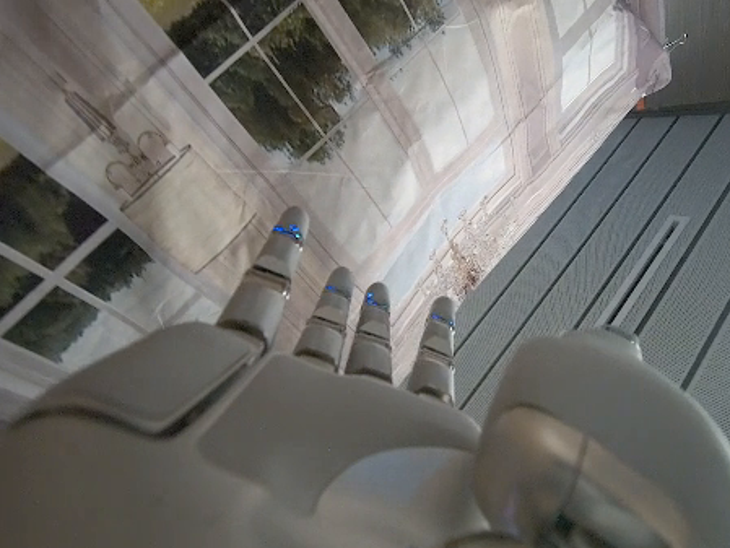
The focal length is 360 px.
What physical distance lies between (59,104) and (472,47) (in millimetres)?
525

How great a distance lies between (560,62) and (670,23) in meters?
1.56

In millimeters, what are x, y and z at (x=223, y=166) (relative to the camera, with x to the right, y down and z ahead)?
(-179, -127, 510)

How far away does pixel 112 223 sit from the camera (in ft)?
1.61

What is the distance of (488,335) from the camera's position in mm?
1551

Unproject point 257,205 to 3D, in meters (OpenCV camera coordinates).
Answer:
(-0.145, -0.086, 0.538)

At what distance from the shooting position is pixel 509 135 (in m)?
0.67

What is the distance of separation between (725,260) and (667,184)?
49.8 cm

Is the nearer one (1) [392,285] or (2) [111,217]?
(2) [111,217]

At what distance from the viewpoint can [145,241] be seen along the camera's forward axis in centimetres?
50.3

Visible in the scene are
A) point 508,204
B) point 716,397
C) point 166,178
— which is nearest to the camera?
point 166,178

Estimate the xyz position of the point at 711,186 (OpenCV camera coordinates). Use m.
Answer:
(1.513, -0.357, 1.400)

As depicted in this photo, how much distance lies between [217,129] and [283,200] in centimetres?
11.0

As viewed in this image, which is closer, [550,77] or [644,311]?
[550,77]

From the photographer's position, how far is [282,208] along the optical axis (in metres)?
0.54

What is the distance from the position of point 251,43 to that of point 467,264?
0.51 m

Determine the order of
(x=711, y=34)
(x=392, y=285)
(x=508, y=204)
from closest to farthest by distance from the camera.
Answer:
1. (x=392, y=285)
2. (x=508, y=204)
3. (x=711, y=34)

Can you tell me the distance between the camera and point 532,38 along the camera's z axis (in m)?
0.61

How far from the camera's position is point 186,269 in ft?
1.73

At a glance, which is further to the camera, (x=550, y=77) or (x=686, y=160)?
(x=686, y=160)

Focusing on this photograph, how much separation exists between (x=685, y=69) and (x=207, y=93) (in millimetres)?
2225

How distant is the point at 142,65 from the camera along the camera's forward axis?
1.469 ft

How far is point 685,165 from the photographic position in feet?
5.06
